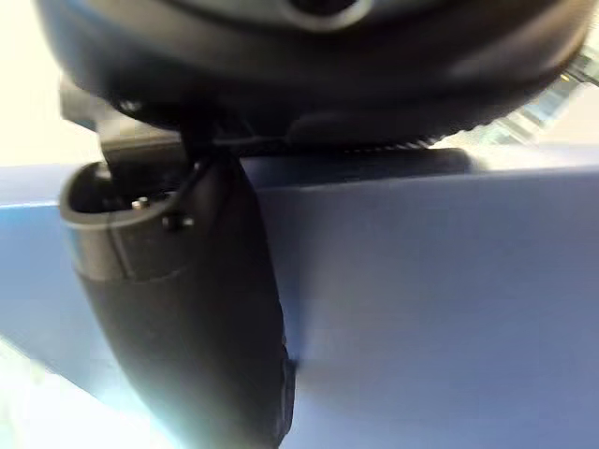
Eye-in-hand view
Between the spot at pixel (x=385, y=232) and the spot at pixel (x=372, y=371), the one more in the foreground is the spot at pixel (x=385, y=232).
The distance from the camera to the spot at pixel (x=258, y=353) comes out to 6.9 cm.
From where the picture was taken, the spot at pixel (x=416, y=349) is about 10.4 cm away.
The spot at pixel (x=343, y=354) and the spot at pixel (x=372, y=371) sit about 1.7 cm from each other.
